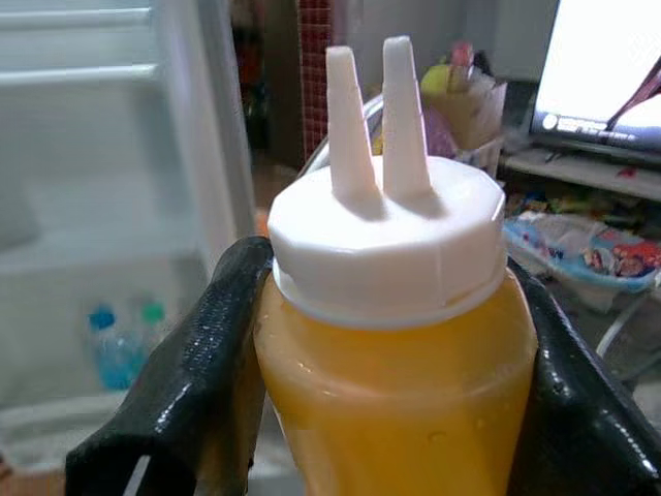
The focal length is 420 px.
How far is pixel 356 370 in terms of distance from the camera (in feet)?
0.193

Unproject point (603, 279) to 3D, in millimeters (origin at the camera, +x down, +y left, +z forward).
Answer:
(73, -618, 925)

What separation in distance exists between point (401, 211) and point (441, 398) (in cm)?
2.7

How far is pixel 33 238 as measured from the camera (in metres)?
0.537

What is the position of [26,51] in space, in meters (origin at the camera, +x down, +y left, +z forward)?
(-0.188, 0.287, 0.402)

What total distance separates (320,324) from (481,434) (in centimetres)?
2.8

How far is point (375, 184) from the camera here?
6.7cm

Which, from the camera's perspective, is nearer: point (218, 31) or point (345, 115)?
point (345, 115)

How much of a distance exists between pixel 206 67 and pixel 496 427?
471mm

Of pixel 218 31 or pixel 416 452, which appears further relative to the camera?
pixel 218 31

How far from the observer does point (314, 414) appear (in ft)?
0.201

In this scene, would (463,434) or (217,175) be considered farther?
(217,175)

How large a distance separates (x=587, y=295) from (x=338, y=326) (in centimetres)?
110.2

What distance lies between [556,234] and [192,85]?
115.9 centimetres

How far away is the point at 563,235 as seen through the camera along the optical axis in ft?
4.105

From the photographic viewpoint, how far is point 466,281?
0.059m

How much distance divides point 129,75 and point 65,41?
69 mm

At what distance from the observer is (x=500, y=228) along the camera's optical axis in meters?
0.063

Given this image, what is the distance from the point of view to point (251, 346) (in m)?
0.065

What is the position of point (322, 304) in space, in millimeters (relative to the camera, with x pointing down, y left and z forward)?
(8, 1, 60)

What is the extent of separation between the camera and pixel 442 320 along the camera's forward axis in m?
0.058
